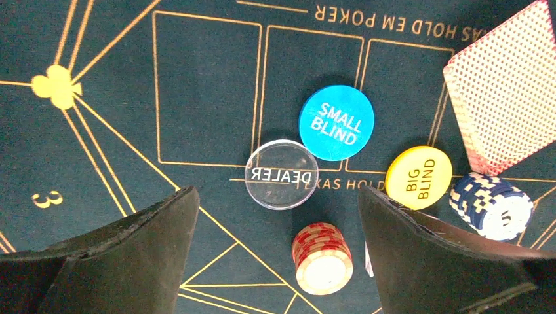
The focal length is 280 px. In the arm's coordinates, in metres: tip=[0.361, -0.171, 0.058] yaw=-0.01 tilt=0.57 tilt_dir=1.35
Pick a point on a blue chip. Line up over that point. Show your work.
Blue chip: at (336, 117)
Going straight down, the gripper lands at: (267, 163)
Gap right in the picture ≈ 0.045 m
Gap up in the picture ≈ 0.030 m
Picture right, in the arm's axes = (cos(yaw), sin(yaw)) = (cos(-0.01), sin(-0.01)) = (1.000, -0.010)
Picture up, in the arm's axes = (-sin(yaw), cos(yaw)) = (0.010, 1.000)
Move = gap right · picture right + gap up · picture up = 0.045 · (1.000, -0.010) + 0.030 · (0.010, 1.000) = (0.045, 0.030) m
New position = tip + move = (0.361, -0.171) + (0.045, 0.030) = (0.406, -0.141) m
Distance to move = √(0.045² + 0.030²) = 0.054 m
Lined up already (within 0.02 m)? 0.054 ≥ 0.02, so no
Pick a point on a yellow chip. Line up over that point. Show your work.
Yellow chip: at (417, 180)
Going straight down, the gripper lands at: (267, 163)
Gap right in the picture ≈ 0.109 m
Gap up in the picture ≈ -0.018 m
Picture right, in the arm's axes = (cos(yaw), sin(yaw)) = (cos(-0.01), sin(-0.01)) = (1.000, -0.010)
Picture up, in the arm's axes = (-sin(yaw), cos(yaw)) = (0.010, 1.000)
Move = gap right · picture right + gap up · picture up = 0.109 · (1.000, -0.010) + (-0.018) · (0.010, 1.000) = (0.109, -0.019) m
New position = tip + move = (0.361, -0.171) + (0.109, -0.019) = (0.470, -0.190) m
Distance to move = √(0.109² + (-0.019)²) = 0.111 m
Lined up already (within 0.02 m)? 0.111 ≥ 0.02, so no
